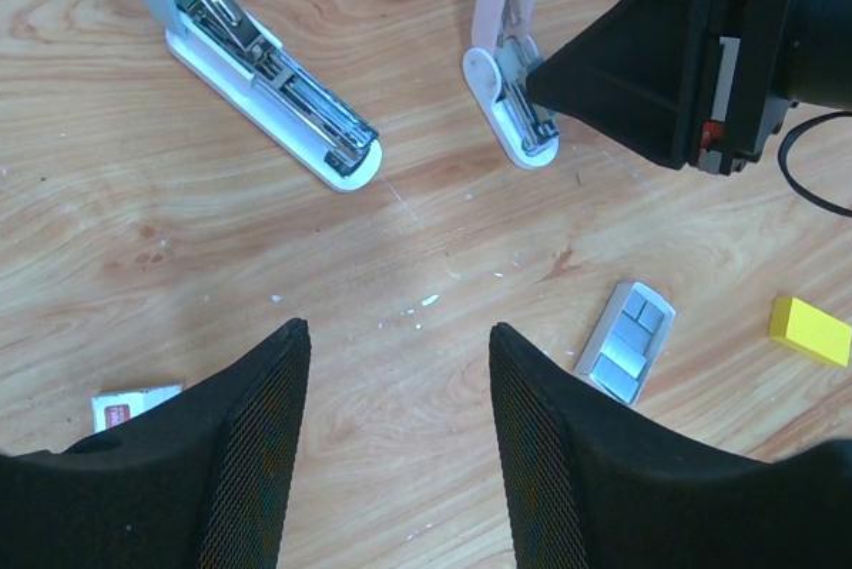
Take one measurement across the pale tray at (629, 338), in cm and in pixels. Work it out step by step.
Actual span ≈ 3.5 cm
Edge pixels: (597, 325), (657, 355)
Span in the image = √((657 - 597)² + (355 - 325)²) = 67 px
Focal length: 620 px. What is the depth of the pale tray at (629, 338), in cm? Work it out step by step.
Depth = focal length · actual span / span in the image = 620 · 3.5 / 67 = 32.4 cm
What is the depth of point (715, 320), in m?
0.340
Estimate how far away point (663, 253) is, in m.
0.334
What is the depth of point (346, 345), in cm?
27.0
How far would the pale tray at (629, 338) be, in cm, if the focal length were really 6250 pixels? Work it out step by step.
Depth = focal length · actual span / span in the image = 6250 · 3.5 / 67 = 326.5 cm
